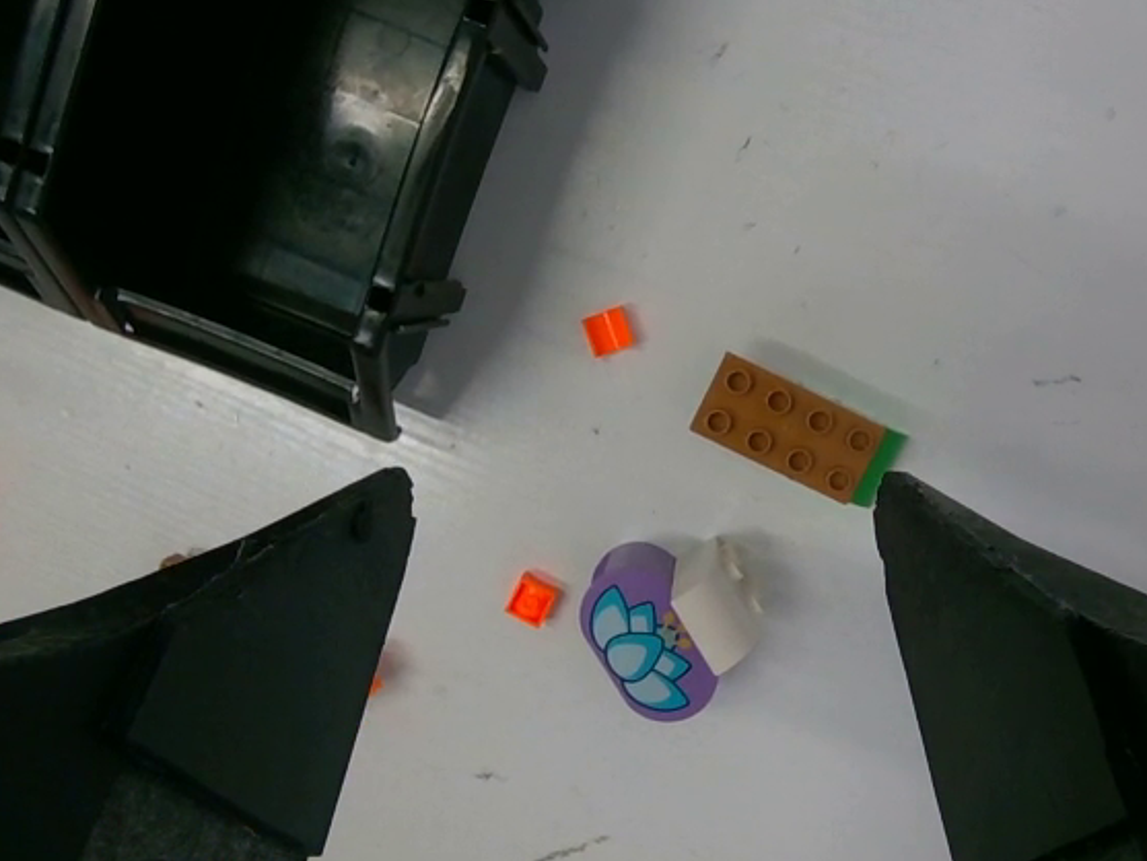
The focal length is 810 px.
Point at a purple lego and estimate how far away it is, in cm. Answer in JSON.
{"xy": [641, 643], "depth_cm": 29.9}
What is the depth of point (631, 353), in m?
0.318
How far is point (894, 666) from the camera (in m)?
0.329
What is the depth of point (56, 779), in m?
0.065
